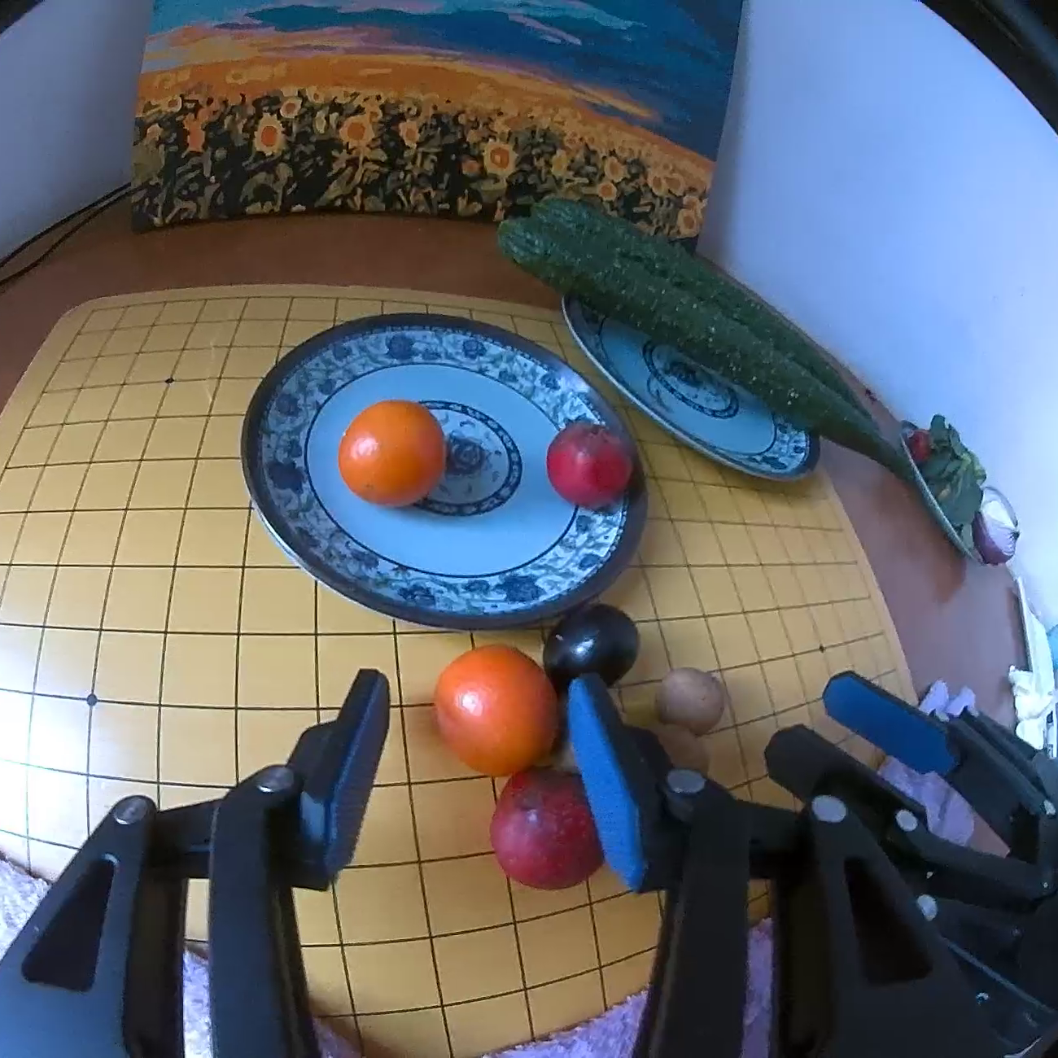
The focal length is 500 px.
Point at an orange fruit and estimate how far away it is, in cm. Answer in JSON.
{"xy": [394, 446], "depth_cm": 14.2}
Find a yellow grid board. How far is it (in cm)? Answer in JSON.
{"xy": [131, 637], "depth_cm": 12.2}
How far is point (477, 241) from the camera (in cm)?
30.4
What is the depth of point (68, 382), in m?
0.161
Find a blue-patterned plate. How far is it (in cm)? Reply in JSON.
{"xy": [488, 548], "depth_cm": 16.4}
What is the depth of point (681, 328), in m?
0.219
